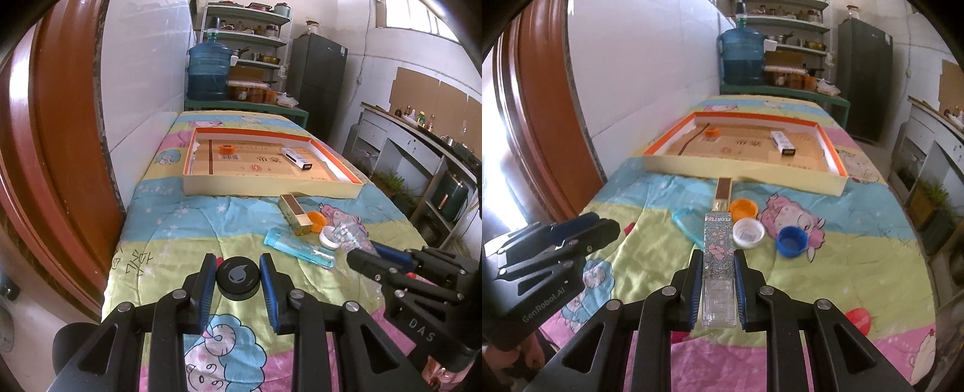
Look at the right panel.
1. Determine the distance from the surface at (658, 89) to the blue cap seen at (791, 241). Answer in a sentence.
I get 45.8cm.
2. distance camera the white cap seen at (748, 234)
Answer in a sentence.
It's roughly 18.0cm from the lens.
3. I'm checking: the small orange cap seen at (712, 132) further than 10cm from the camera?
yes
